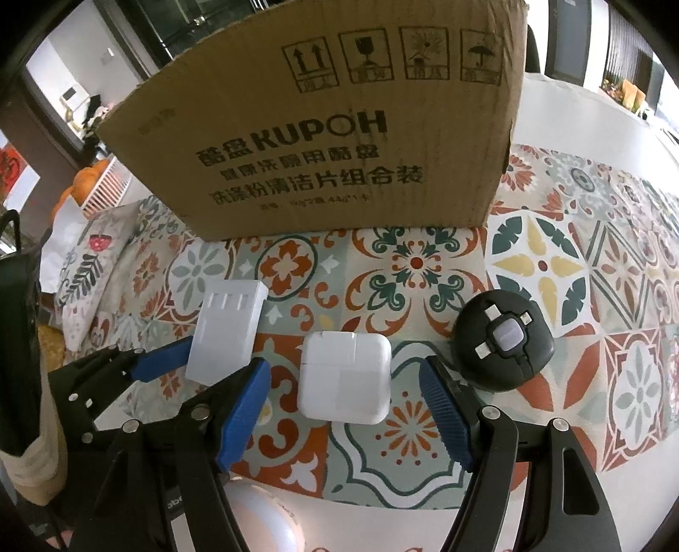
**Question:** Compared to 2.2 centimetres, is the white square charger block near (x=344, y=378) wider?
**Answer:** Yes

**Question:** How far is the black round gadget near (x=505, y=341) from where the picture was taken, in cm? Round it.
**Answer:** 11 centimetres

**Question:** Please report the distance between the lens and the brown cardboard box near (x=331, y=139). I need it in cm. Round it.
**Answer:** 11 centimetres

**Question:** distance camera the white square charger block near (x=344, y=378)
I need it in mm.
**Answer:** 116 millimetres

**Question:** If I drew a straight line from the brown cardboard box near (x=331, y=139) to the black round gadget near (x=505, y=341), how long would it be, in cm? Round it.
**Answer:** 13 centimetres

